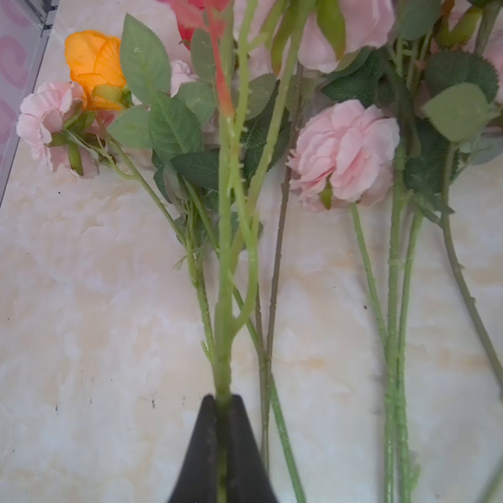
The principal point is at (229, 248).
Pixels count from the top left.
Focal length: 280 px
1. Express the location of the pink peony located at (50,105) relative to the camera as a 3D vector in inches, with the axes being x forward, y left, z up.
(9.1, 5.5, 4.4)
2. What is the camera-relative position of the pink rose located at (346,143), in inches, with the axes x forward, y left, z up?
(6.9, -3.1, 2.5)
